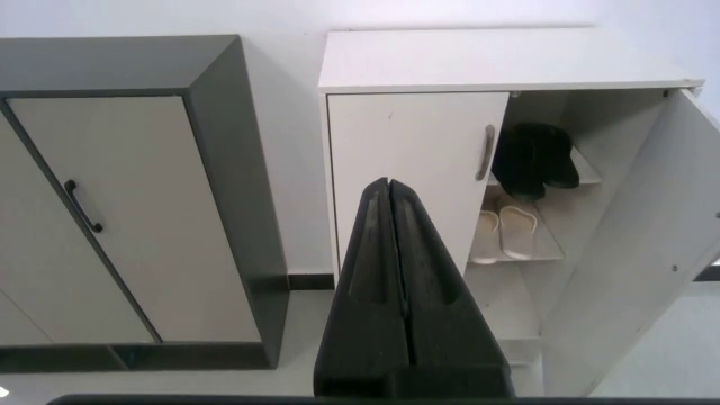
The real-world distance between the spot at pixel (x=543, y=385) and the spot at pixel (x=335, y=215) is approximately 28.3 in.
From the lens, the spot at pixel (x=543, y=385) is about 36.6 in away.
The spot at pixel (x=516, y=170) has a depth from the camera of 26.5 in.
